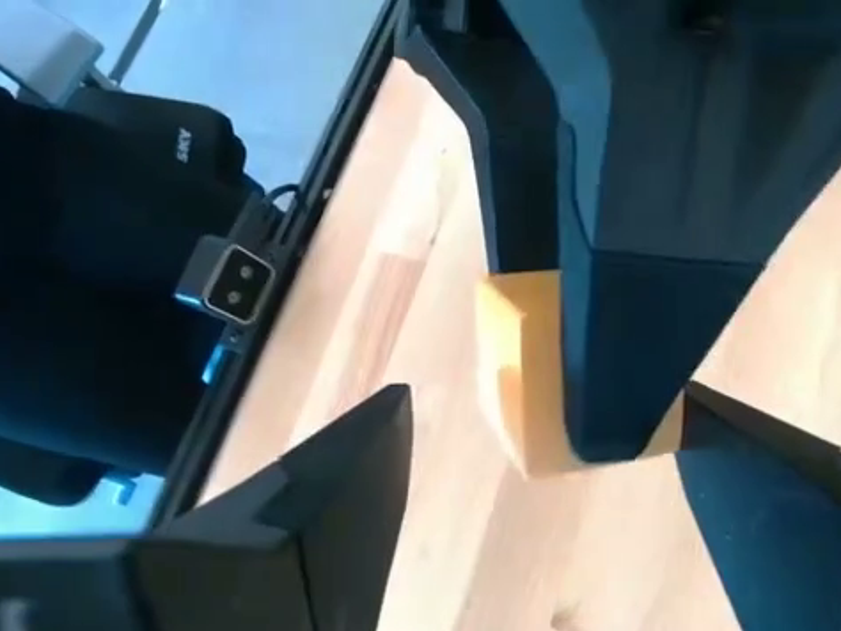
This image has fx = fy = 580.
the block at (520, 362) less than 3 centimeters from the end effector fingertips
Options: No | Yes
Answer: Yes
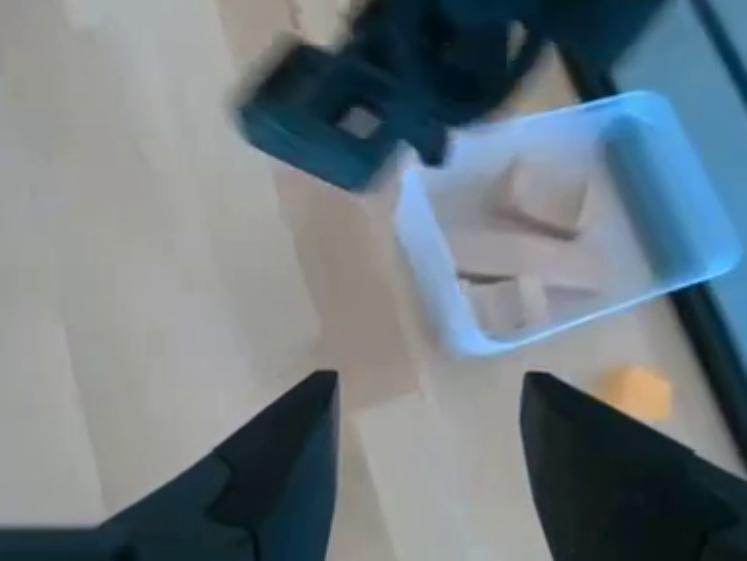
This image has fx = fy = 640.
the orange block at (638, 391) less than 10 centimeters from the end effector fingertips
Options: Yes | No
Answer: No
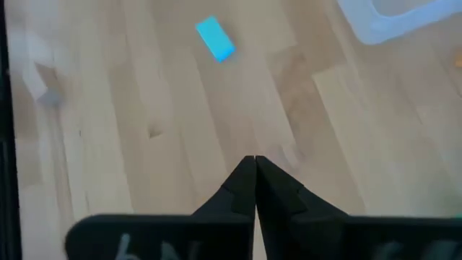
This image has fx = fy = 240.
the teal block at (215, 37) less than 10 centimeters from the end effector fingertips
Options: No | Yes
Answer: No
